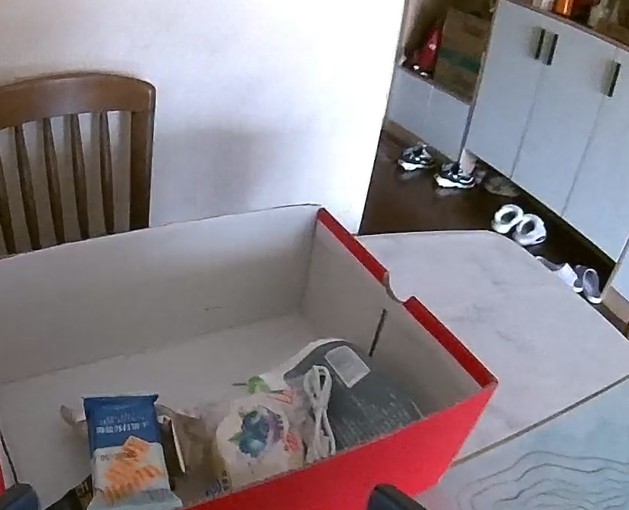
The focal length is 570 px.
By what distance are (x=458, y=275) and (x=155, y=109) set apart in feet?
2.251

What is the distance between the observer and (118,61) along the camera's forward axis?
1014mm

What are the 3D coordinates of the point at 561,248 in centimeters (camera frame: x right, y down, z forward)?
(111.7, -6.9, 239.5)

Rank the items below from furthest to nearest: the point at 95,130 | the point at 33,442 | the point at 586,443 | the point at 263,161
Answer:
the point at 263,161
the point at 95,130
the point at 586,443
the point at 33,442

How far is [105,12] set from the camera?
0.947 meters

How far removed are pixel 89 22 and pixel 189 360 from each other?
79.2cm

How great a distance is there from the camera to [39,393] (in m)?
0.375

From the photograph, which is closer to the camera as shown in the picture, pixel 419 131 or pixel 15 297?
pixel 15 297

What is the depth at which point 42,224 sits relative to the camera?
105.1cm

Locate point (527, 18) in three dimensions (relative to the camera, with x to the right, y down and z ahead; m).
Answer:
(0.972, -1.065, 2.248)

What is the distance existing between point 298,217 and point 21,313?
0.726ft

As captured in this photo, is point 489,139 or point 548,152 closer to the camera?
point 548,152

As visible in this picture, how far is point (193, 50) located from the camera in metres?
1.081

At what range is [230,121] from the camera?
1.215 meters

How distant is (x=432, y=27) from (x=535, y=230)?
1.229 m

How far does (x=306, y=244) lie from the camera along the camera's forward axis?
468mm

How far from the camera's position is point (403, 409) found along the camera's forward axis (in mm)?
350

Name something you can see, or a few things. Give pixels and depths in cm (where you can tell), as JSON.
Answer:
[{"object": "blue-and-orange cracker packet", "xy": [127, 450], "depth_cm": 28.7}, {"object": "dark grey pouch", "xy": [368, 401], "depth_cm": 36.0}, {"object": "blueberry snack pouch", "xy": [254, 439], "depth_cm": 31.9}, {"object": "wooden chair", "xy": [52, 160], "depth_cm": 100.2}, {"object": "white cable", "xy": [319, 408]}, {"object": "patterned mat", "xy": [626, 465], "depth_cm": 43.3}]
